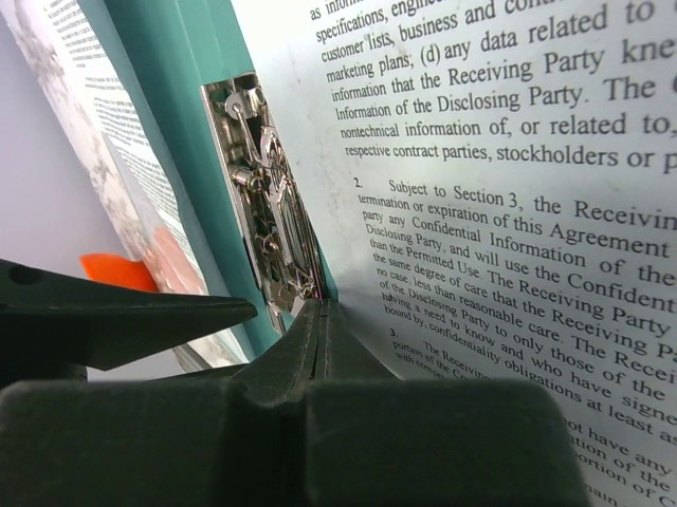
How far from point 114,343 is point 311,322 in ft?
0.331

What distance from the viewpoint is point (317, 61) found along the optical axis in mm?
90

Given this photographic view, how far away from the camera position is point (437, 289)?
9.4 centimetres

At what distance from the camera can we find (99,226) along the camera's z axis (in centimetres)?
58.6

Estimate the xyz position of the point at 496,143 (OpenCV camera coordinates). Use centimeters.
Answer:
(2.6, -1.9, 6.8)

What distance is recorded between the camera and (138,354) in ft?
0.601

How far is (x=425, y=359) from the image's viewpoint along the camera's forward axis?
110mm

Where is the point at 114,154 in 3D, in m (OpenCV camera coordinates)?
(-0.185, -0.082, 0.336)

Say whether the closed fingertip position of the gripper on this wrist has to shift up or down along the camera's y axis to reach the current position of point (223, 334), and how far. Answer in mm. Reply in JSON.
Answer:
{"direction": "down", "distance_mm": 40}

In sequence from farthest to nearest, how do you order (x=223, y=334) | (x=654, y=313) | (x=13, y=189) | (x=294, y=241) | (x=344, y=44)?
(x=13, y=189), (x=223, y=334), (x=294, y=241), (x=344, y=44), (x=654, y=313)

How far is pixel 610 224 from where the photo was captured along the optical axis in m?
0.061

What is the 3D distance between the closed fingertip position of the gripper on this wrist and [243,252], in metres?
0.065

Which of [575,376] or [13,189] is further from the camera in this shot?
[13,189]

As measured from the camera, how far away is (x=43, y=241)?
0.550 meters

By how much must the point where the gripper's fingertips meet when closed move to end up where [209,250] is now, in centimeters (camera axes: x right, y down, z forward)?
(-6.8, -2.2, 8.3)

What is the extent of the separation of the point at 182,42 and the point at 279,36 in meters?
0.071

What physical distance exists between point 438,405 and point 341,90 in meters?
0.074

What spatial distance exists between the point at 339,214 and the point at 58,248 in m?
0.595

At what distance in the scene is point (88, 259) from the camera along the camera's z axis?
19.74 inches

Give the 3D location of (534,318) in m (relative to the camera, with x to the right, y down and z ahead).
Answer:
(0.037, 0.012, 0.079)

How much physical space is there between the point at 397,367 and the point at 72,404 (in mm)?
100

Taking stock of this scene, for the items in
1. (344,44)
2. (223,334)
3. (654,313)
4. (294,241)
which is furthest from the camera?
(223,334)

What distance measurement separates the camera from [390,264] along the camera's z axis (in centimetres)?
10.3

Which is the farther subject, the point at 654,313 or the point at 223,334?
the point at 223,334

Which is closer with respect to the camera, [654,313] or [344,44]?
[654,313]

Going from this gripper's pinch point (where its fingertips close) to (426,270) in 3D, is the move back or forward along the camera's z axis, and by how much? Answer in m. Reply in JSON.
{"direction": "back", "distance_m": 0.055}

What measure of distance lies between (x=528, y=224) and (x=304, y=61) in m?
0.060
